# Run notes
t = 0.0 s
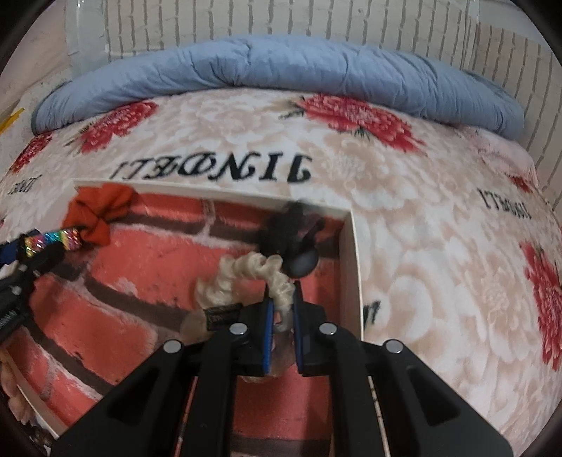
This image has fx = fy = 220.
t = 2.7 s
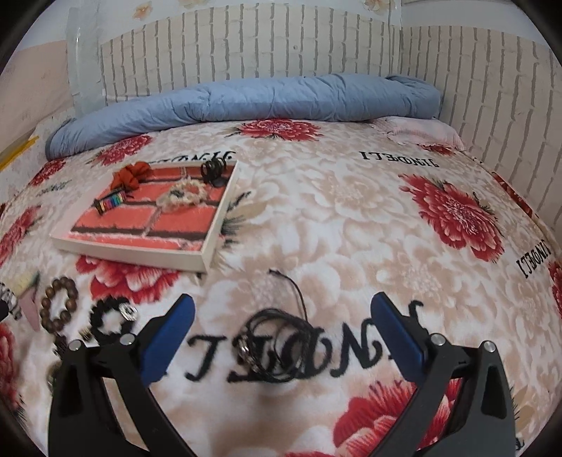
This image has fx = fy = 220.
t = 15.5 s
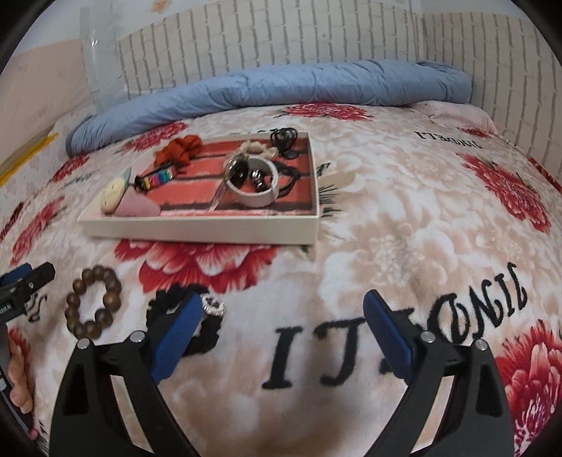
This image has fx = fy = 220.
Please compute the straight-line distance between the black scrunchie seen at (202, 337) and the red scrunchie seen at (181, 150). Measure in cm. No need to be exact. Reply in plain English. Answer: Close to 31 centimeters.
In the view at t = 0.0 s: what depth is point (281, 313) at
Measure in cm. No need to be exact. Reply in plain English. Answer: That's 10 centimeters.
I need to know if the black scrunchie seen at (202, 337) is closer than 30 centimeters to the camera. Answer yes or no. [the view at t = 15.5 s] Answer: Yes.
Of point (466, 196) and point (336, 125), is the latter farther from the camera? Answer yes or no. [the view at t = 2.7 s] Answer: Yes.
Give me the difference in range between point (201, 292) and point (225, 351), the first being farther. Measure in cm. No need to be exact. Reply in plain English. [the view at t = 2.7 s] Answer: 5 centimeters more distance.
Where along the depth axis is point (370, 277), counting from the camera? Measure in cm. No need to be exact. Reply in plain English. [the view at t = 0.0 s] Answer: Somewhere near 17 centimeters.
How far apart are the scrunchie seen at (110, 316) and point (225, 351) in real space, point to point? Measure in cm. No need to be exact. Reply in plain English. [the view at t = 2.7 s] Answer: I get 15 centimeters.
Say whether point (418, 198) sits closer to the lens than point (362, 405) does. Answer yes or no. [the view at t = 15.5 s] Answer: No.
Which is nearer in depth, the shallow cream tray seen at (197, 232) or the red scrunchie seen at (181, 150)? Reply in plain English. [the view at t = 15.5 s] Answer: The shallow cream tray.
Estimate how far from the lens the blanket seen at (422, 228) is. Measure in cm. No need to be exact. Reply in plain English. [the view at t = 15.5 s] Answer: About 20 centimeters.
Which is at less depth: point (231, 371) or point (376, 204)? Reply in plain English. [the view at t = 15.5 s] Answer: Pretty sure it's point (231, 371).
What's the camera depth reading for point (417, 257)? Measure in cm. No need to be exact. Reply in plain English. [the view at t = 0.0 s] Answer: Depth: 17 centimeters.
